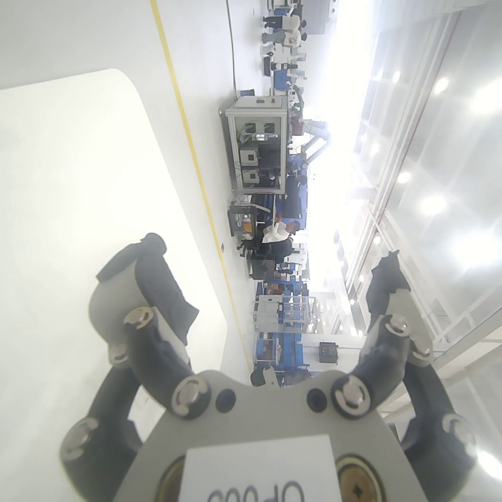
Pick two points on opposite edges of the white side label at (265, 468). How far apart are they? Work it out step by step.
Actual size ≈ 3.9 cm
Edge pixels: (184, 468), (335, 468)
Size in the image = 335 - 184 = 151 px
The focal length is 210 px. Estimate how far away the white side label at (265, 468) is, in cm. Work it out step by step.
Distance = focal length · actual size / size in the image = 210 · 3.9 / 151 = 5.4 cm
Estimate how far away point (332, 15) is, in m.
5.419
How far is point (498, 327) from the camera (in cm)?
224.0
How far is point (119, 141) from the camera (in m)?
0.343
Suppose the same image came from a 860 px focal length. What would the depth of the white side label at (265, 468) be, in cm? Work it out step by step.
Distance = focal length · actual size / size in the image = 860 · 3.9 / 151 = 22.2 cm
